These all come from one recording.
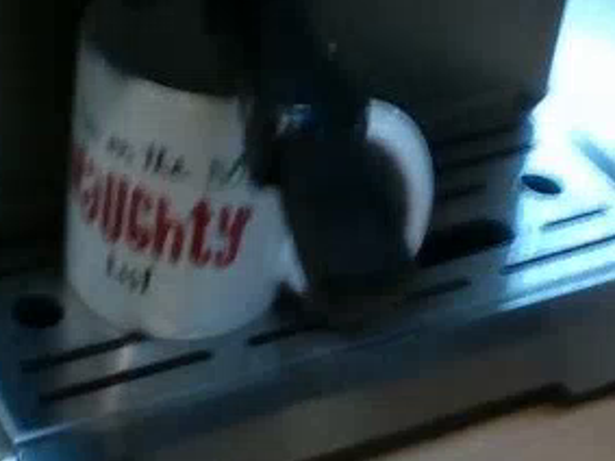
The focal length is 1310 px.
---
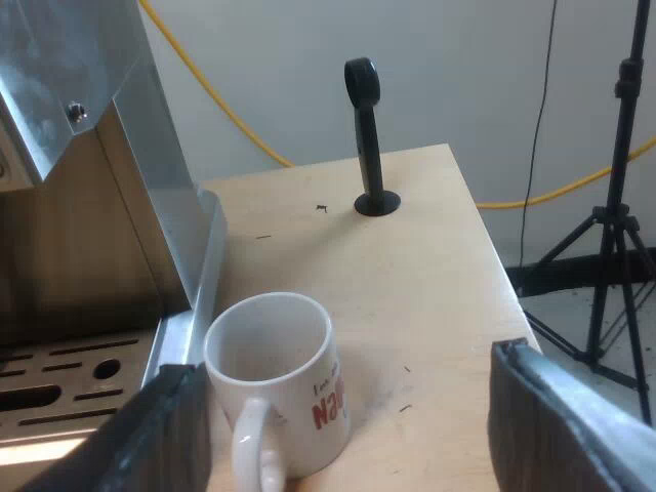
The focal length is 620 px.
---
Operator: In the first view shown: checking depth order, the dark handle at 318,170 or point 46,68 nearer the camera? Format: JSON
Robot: {"estimate": "dark handle at 318,170"}
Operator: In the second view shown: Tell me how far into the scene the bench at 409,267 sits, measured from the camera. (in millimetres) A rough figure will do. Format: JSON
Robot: {"estimate_mm": 580}
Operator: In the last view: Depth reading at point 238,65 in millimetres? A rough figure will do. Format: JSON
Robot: {"estimate_mm": 1132}
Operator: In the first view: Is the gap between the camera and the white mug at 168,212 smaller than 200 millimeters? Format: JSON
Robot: {"estimate": false}
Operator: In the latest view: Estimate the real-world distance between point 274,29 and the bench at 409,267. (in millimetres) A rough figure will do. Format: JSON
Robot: {"estimate_mm": 682}
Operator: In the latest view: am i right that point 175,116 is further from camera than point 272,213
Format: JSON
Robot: {"estimate": true}
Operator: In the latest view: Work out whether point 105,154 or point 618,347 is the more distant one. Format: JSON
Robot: {"estimate": "point 618,347"}
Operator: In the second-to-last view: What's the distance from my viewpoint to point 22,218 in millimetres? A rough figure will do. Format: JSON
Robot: {"estimate_mm": 483}
